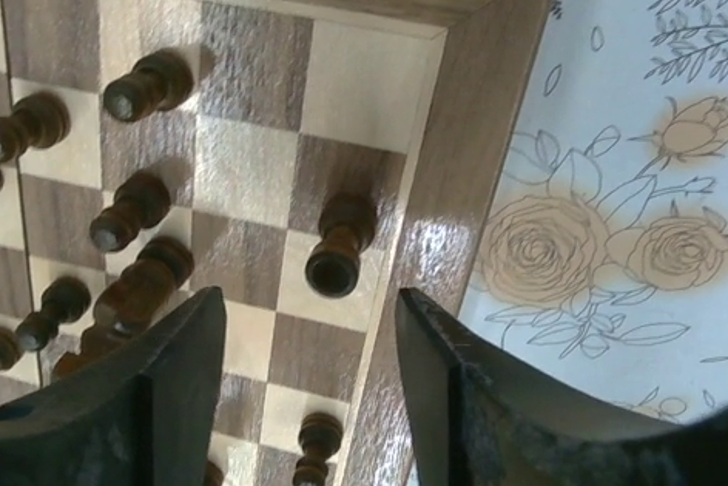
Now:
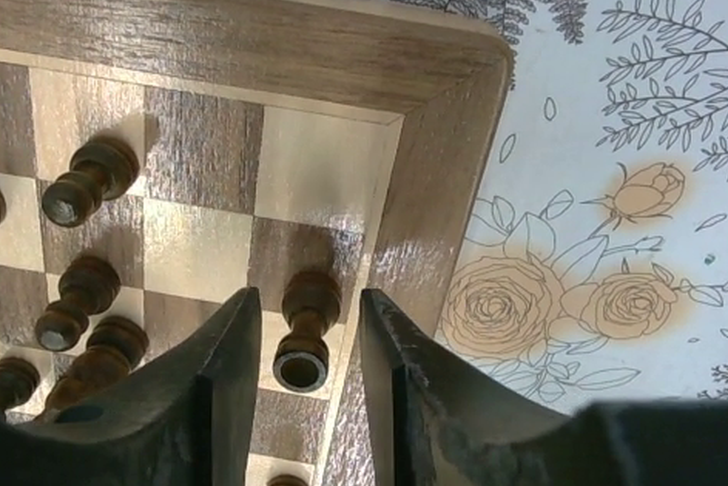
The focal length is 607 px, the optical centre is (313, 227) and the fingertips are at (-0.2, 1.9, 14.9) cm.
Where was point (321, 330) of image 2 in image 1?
[354, 243]
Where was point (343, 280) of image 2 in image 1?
[381, 201]
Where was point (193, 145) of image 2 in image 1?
[245, 60]
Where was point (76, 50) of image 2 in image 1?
out of view
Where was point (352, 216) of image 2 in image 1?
[394, 134]
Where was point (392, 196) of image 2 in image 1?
[434, 114]
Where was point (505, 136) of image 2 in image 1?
[550, 66]
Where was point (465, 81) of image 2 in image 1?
out of view
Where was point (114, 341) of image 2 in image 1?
[163, 257]
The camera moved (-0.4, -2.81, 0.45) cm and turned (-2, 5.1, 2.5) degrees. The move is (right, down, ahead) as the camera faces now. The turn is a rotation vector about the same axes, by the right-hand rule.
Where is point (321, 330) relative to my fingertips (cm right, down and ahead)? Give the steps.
Match in image 1: (354, 243)
Lens distortion: small
With the camera's turn undone = (354, 243) rotated by (2, -5.1, -2.5) degrees = (300, 221)
Parallax in y = 221 − 330 = -109 px
Pixels from centre = 221 − 227 = -6 px
Depth = (focal length × move down − pixels from centre × move ahead) ÷ parallax = (607 × (-2.81) − (-6) × 0.45) ÷ (-109) = (-1705.67 − (-2.7)) ÷ (-109) = -1702.97 ÷ (-109) = 15.6 cm
Right of the camera = (x − centre x) × depth ÷ focal length = (321 − 313) × 15.6 ÷ 607 = 0.2 cm
Down from the camera = (y − centre y) × depth ÷ focal length = (330 − 227) × 15.6 ÷ 607 = 2.6 cm
Offset = (right, down, depth) − fingertips = (0.2, 2.6, 15.6) − (-0.2, 1.9, 14.9) = (0.4, 0.7, 0.7) cm
Is that point where the fingertips would close? maybe
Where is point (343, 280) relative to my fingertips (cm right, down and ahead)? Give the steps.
Match in image 1: (381, 201)
Lens distortion: small
With the camera's turn undone = (381, 201) rotated by (2, -5.1, -2.5) degrees = (325, 178)
Parallax in y = 178 − 280 = -102 px
Pixels from centre = 178 − 227 = -49 px
Depth = (focal length × move down − pixels from centre × move ahead) ÷ parallax = (607 × (-2.81) − (-49) × 0.45) ÷ (-102) = (-1705.67 − (-22.05)) ÷ (-102) = -1683.62 ÷ (-102) = 16.5 cm
Right of the camera = (x − centre x) × depth ÷ focal length = (343 − 313) × 16.5 ÷ 607 = 0.8 cm
Down from the camera = (y − centre y) × depth ÷ focal length = (280 − 227) × 16.5 ÷ 607 = 1.4 cm
Offset = (right, down, depth) − fingertips = (0.8, 1.4, 16.5) − (-0.2, 1.9, 14.9) = (1.0, -0.5, 1.6) cm
Is that point where the fingertips would close? maybe
